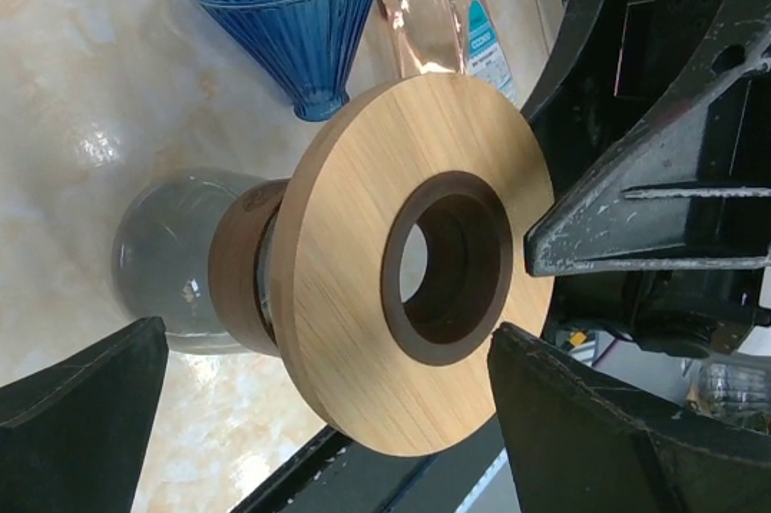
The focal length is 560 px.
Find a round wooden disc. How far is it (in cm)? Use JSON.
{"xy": [432, 131], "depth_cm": 16.2}
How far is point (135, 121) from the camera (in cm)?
25.7
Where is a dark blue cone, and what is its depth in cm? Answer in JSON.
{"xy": [304, 27], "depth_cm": 24.7}
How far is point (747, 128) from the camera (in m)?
0.173
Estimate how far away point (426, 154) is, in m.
0.162
